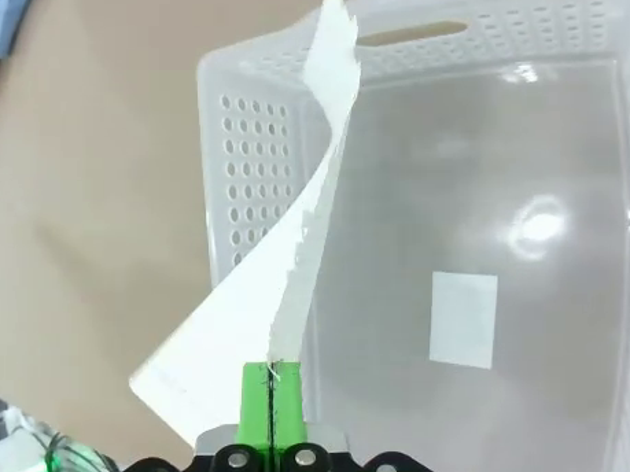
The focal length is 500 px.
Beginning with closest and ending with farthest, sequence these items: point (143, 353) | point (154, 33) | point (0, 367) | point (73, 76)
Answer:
point (154, 33) → point (143, 353) → point (73, 76) → point (0, 367)

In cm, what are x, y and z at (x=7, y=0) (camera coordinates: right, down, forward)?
(-34.3, -27.5, 44.7)

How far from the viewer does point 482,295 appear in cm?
25.2

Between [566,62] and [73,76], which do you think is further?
[73,76]

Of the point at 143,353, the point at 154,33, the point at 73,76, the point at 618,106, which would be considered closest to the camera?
the point at 618,106

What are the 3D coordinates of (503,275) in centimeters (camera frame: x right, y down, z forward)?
(9.8, 1.9, 24.6)

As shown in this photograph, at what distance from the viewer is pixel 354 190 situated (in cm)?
28.6

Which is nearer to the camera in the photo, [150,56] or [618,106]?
[618,106]

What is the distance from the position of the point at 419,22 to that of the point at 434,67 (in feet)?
0.203

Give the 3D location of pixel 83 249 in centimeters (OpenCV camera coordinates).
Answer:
(-21.4, 1.1, 42.8)

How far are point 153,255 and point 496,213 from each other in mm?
258

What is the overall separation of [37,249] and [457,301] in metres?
0.428

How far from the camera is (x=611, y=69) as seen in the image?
8.25 inches

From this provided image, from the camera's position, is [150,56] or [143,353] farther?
[143,353]

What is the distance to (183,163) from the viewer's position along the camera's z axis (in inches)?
13.94

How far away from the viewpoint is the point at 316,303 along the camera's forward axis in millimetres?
305

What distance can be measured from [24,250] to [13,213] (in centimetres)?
4.8

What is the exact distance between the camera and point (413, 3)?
182mm

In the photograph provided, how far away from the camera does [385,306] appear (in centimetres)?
28.1

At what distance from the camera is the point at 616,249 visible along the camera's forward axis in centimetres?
21.6

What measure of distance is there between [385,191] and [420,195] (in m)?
0.021

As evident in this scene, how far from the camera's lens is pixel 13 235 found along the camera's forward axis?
1.654ft

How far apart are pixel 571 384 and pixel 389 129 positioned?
0.558 feet
